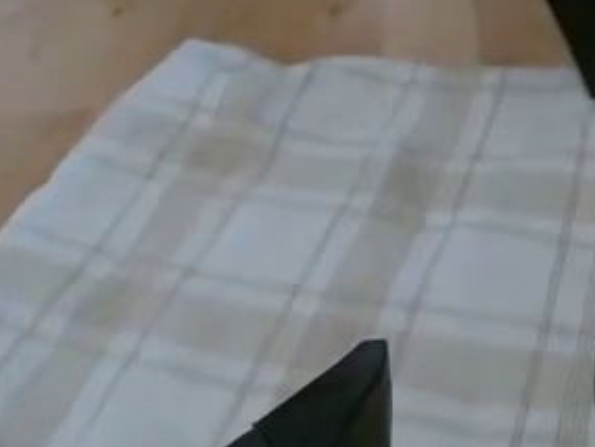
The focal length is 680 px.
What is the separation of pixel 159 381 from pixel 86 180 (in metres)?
0.121

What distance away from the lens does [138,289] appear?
0.843 feet

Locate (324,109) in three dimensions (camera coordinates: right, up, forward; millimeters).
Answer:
(13, 51, 313)

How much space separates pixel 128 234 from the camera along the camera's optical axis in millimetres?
280

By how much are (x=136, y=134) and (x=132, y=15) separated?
0.124 metres

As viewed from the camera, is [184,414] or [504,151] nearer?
[184,414]

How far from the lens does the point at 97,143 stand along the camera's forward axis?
33.2 centimetres

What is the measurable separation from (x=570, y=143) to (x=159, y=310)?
16.9 centimetres

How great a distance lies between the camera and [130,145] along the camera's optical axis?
32.5cm

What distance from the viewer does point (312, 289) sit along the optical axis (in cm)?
23.6

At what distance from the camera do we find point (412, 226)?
0.807ft

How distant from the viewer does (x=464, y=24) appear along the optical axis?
1.123ft

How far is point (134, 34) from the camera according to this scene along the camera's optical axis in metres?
0.406

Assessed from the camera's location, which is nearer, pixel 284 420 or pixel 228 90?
pixel 284 420

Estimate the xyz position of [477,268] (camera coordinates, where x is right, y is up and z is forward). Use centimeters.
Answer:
(6.1, -1.5, 22.4)

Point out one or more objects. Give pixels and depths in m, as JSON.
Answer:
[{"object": "cloth", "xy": [383, 280], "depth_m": 0.231}]

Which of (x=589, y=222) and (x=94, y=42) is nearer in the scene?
(x=589, y=222)

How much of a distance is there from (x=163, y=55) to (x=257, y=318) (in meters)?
0.198
